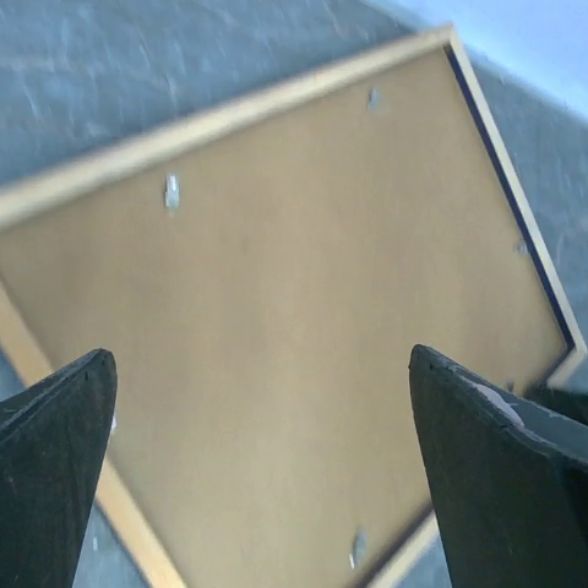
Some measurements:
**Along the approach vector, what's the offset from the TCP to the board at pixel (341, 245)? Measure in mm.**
195 mm.

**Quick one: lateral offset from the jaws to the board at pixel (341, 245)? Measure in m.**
0.057 m right.

